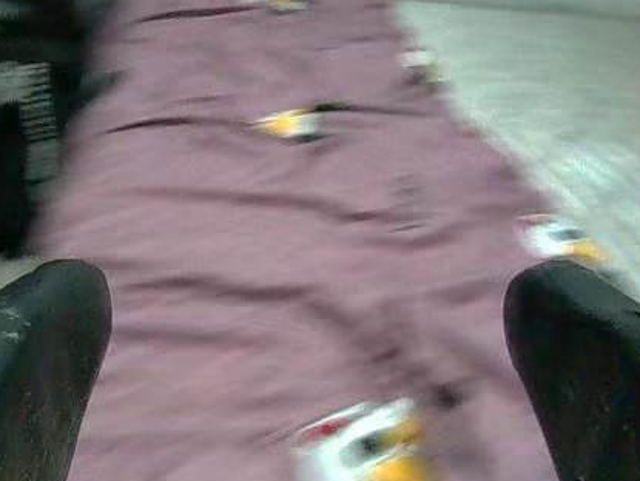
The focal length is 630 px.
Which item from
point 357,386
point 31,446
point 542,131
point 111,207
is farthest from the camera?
point 542,131

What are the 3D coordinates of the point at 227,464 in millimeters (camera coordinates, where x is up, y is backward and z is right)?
(-126, -347, -52)

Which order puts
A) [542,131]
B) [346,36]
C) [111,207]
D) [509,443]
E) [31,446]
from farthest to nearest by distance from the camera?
1. [346,36]
2. [542,131]
3. [111,207]
4. [509,443]
5. [31,446]

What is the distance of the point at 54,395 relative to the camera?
7.7cm

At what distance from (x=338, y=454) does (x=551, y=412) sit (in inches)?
11.69

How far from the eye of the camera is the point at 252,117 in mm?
747

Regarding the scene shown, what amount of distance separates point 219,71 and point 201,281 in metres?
0.462

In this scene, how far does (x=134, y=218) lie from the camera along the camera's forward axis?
551 millimetres

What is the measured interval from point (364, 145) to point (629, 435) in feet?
2.141

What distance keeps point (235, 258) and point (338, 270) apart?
8.4 centimetres

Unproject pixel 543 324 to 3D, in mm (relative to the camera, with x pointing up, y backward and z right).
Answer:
(-12, -94, 32)

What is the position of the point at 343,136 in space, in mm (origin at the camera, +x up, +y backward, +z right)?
(118, -727, 25)

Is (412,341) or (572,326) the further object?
(412,341)

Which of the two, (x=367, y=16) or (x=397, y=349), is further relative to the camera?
(x=367, y=16)

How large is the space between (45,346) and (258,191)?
0.536 meters

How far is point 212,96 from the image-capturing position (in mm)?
789

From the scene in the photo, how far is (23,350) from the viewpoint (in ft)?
0.219

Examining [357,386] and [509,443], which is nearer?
[509,443]

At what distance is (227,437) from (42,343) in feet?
1.028

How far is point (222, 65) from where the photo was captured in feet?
2.889

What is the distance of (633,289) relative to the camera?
60.7 centimetres

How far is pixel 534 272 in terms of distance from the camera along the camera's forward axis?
0.099 m

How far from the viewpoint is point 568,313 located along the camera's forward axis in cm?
8.7
